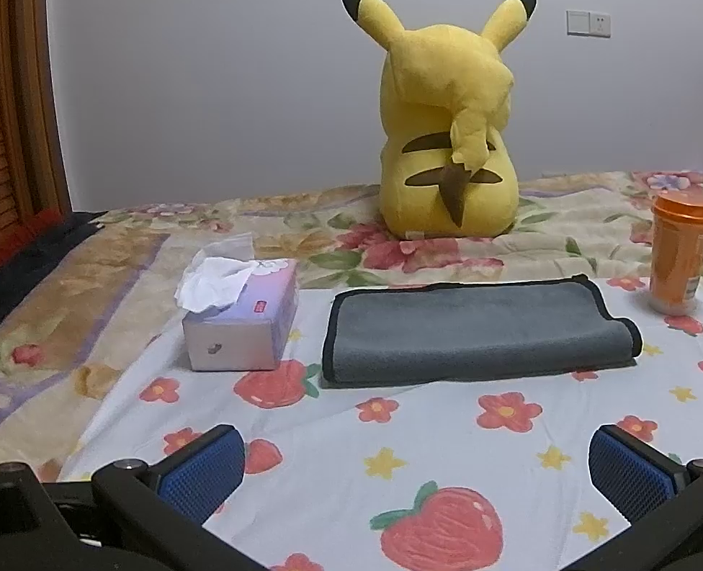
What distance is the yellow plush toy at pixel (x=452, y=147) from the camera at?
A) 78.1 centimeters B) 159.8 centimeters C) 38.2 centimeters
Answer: A)
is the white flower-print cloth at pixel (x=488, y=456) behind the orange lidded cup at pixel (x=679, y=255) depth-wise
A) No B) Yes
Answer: A)
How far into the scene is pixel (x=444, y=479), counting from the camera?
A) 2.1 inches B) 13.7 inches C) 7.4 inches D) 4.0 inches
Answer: B)
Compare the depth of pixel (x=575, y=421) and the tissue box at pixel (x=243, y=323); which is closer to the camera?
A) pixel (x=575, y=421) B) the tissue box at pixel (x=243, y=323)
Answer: A)
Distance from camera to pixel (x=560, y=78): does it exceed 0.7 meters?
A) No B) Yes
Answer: B)
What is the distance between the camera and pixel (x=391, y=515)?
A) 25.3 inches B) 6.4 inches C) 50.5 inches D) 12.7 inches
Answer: D)
